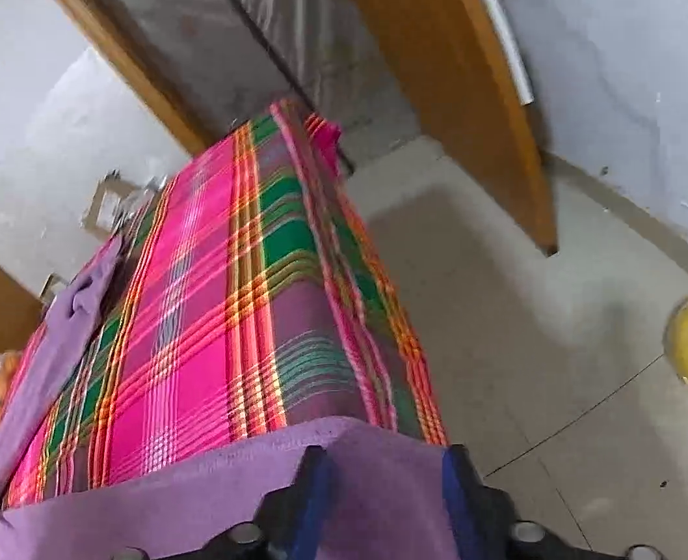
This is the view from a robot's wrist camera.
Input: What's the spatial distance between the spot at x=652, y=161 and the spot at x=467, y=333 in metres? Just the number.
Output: 0.639
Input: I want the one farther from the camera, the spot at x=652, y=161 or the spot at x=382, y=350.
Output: spot at x=652, y=161
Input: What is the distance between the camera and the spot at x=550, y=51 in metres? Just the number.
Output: 0.809
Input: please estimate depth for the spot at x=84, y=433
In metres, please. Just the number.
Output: 0.243
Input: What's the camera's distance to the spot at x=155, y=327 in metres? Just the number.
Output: 0.269
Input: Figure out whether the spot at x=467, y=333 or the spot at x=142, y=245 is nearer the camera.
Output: spot at x=142, y=245
